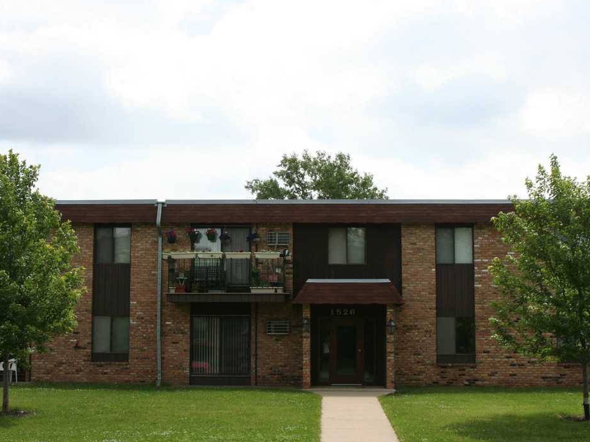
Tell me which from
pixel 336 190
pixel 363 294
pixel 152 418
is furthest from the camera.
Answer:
pixel 336 190

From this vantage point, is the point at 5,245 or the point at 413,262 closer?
the point at 5,245

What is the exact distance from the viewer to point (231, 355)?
22.7 metres

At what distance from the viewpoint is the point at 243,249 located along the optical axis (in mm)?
22852

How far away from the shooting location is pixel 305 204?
2250 cm

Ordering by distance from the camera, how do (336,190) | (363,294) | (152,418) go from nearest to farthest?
(152,418), (363,294), (336,190)

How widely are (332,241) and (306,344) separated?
342cm

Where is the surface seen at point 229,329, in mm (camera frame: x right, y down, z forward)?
(-2052, 3381, 22848)

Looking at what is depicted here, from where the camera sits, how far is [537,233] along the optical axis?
15.7 metres

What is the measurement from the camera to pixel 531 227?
51.3 ft

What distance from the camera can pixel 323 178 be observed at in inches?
1780

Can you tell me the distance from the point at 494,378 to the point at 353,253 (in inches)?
224

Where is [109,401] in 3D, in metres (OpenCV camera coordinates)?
(-4.49, 4.37, 17.70)

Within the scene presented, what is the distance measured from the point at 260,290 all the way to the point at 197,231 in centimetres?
280

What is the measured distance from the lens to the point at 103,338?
2290cm

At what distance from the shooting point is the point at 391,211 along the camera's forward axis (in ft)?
73.6

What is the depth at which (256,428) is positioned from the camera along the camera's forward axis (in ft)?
45.5

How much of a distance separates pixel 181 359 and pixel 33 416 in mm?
7443

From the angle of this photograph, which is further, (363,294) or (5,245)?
(363,294)

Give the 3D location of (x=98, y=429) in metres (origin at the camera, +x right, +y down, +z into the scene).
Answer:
(-3.66, 3.90, 13.69)

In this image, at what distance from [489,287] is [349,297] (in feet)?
15.0

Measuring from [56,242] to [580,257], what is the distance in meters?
11.5
